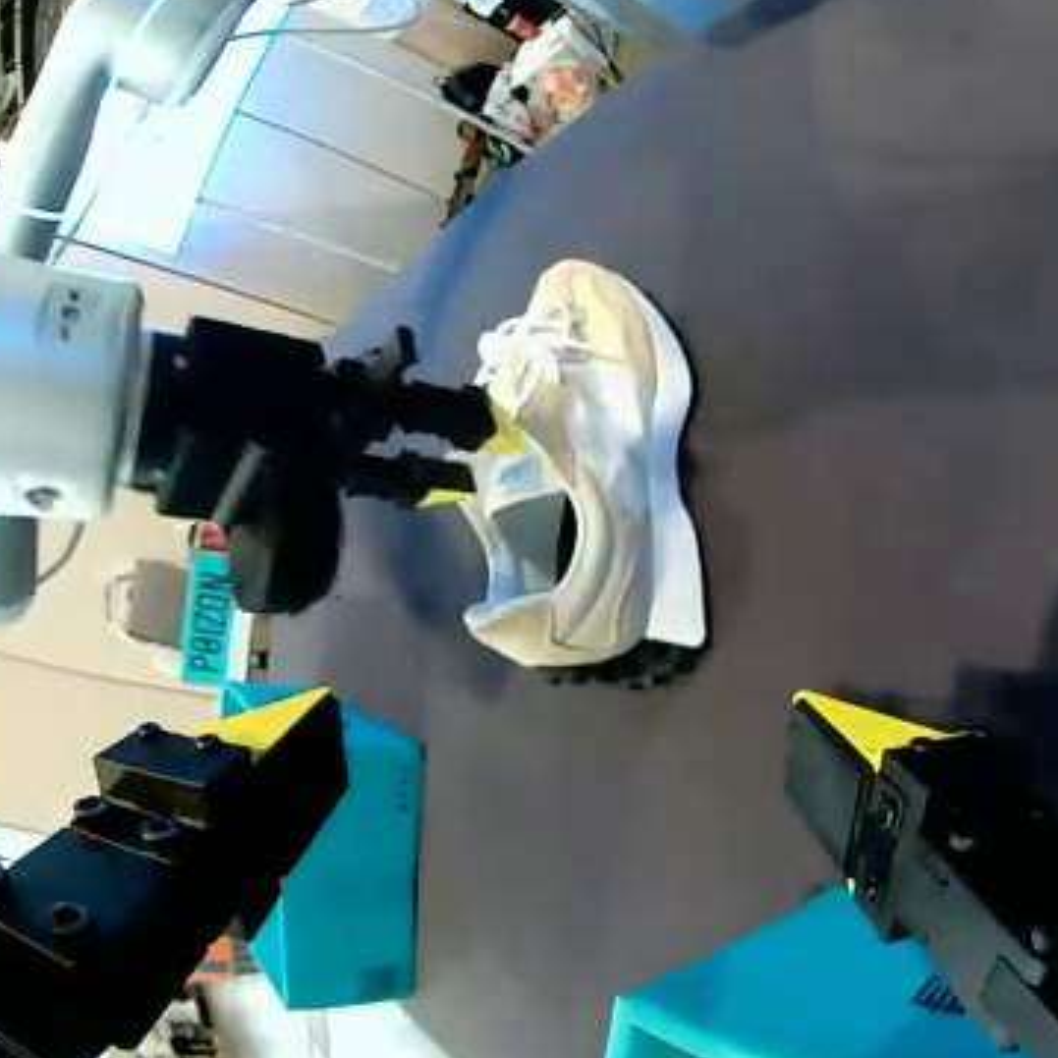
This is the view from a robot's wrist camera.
the shoe at (561, 437) width, estimated	0.114 m
